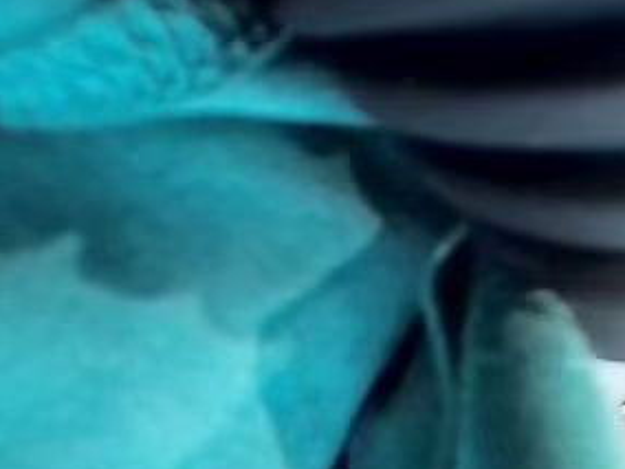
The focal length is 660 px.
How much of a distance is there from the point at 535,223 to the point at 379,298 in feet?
0.066

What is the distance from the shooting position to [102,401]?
0.074m

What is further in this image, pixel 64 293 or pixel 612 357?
pixel 612 357

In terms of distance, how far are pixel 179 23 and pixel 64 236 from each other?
1.05 inches

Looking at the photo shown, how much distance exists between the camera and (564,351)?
0.253 feet

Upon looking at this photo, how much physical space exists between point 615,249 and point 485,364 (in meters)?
0.020

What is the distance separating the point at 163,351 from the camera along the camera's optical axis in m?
0.078

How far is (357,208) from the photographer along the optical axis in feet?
0.280

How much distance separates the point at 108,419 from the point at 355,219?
0.128 feet

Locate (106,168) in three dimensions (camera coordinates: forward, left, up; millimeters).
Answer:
(76, 24, 8)

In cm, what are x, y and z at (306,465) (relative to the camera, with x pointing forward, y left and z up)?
(8.7, 0.1, -3.1)

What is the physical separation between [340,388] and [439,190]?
1.11 inches

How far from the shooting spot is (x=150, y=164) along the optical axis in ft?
0.254

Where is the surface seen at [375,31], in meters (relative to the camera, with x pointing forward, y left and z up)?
(0.070, -0.006, 0.020)

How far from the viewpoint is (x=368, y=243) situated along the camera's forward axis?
86 mm

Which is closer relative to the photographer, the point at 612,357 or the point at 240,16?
the point at 240,16

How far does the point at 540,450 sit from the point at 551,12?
0.133 feet

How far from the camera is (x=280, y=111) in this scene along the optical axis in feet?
0.250

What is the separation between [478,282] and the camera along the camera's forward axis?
0.085 meters

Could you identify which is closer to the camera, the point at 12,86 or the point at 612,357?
the point at 12,86

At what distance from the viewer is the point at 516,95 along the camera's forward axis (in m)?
0.069
